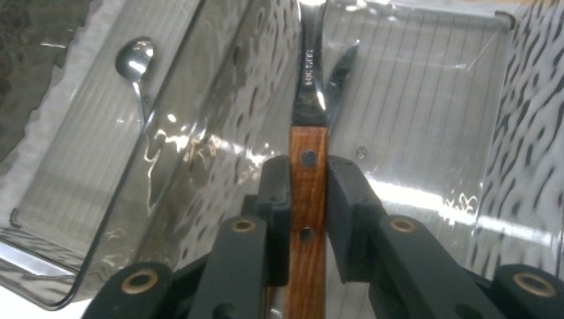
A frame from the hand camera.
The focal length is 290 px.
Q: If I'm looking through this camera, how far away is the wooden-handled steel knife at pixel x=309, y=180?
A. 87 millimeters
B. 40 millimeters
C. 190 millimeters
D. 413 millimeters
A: A.
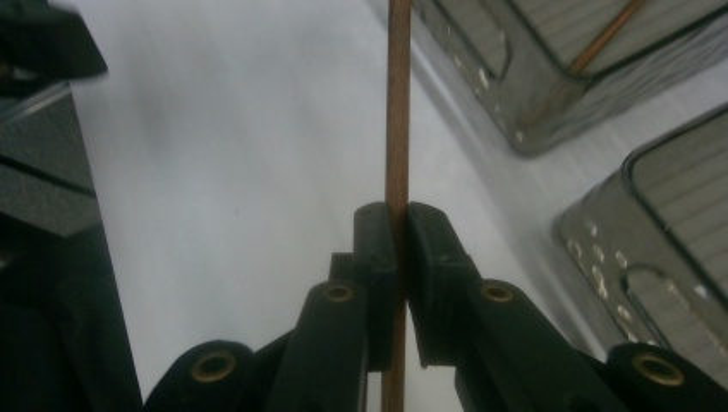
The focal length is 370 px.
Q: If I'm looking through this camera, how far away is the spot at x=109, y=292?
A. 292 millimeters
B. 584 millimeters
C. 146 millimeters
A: A.
